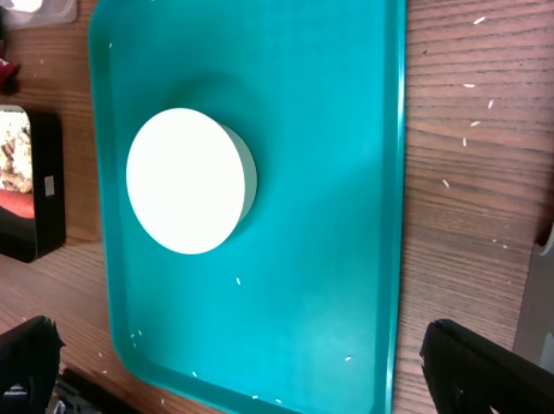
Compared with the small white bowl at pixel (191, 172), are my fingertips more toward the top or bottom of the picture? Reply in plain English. The fingertips are nearer the bottom of the picture than the small white bowl at pixel (191, 172).
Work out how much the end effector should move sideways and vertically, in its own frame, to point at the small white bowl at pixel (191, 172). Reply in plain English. In the end effector's frame, pointing the fingers straight at the small white bowl at pixel (191, 172) calls for a shift of 4.1 cm left and 4.2 cm down.
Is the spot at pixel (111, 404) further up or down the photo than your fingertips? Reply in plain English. In the photo, the spot at pixel (111, 404) appears further down.
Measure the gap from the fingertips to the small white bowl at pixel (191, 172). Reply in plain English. Measured at the fingertips, my distance to the small white bowl at pixel (191, 172) is 23.0 cm.
